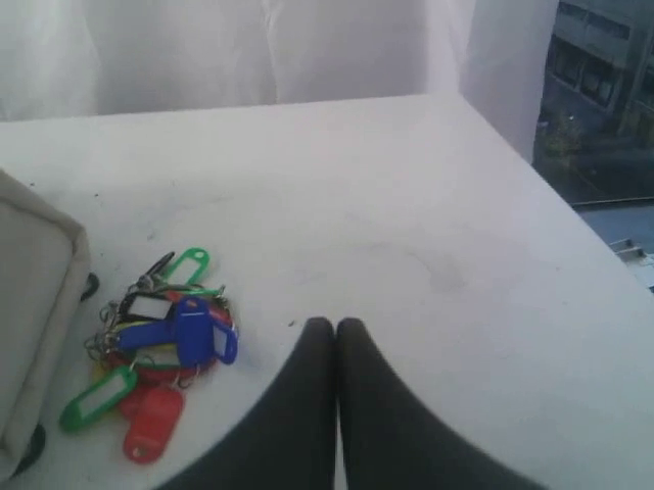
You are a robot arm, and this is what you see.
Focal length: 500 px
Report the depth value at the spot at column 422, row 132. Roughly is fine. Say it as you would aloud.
Sixty-three centimetres
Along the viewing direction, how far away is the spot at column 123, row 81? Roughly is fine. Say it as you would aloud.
Seventy-five centimetres
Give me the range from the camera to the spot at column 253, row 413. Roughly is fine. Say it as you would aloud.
Eight centimetres
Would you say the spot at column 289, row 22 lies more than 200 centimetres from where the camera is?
No
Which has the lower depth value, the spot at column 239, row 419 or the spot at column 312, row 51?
The spot at column 239, row 419
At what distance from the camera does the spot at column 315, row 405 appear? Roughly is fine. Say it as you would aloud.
Eight centimetres
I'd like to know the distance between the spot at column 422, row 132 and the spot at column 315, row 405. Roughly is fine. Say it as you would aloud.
Fifty-eight centimetres
